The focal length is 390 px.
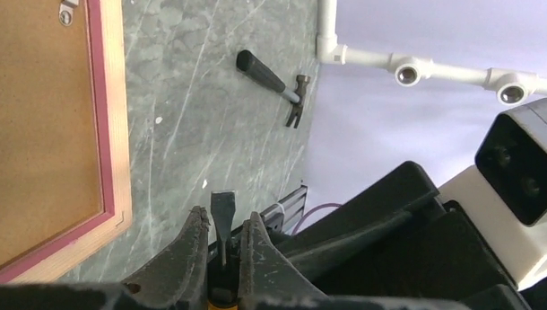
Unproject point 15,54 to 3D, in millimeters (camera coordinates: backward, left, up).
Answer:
(-154, 107, 42)

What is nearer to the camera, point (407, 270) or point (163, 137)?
point (407, 270)

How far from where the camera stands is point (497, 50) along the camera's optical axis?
715 mm

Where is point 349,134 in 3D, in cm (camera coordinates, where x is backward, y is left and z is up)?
(-80.0, -15.2, 4.1)

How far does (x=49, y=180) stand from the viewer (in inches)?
7.17

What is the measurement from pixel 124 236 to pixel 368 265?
0.552 feet

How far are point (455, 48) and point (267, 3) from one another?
45.3 cm

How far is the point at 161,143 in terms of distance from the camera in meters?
0.29

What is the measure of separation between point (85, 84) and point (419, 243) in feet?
0.59

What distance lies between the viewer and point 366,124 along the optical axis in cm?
78.8

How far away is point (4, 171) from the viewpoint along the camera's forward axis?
158mm

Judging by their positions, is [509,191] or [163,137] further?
[163,137]

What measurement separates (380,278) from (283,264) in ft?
0.37

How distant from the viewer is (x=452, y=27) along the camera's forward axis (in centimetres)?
73.2

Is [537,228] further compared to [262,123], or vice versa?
[262,123]

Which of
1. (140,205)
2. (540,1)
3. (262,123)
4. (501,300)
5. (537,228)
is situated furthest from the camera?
(540,1)

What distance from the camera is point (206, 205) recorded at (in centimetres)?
38.1

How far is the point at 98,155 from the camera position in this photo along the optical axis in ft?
0.69

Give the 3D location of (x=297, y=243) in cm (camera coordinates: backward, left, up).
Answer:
(-18.2, -1.1, -4.2)

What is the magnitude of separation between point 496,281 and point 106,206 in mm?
199

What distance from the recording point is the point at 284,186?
662 millimetres

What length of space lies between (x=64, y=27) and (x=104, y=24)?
0.73 inches

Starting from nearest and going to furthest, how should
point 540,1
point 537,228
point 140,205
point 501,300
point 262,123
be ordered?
point 501,300 < point 537,228 < point 140,205 < point 262,123 < point 540,1
